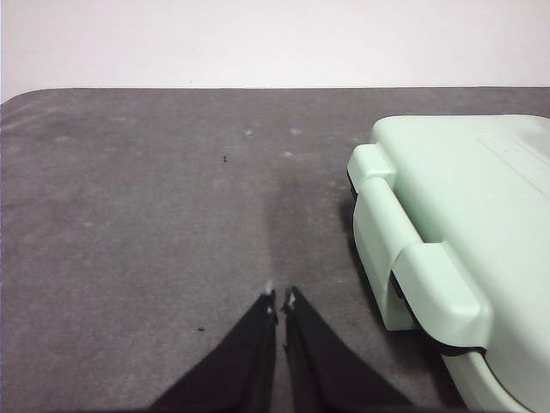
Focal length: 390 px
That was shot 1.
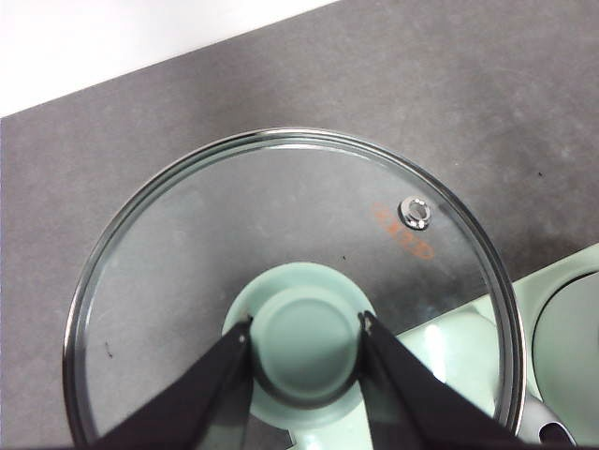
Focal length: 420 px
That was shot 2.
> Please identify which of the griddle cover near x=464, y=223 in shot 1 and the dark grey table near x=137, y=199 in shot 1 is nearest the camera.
the griddle cover
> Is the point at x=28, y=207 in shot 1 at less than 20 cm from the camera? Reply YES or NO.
NO
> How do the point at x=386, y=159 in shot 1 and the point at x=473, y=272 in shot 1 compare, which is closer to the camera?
the point at x=473, y=272 in shot 1
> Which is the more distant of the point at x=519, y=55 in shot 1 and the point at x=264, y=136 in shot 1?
the point at x=519, y=55 in shot 1
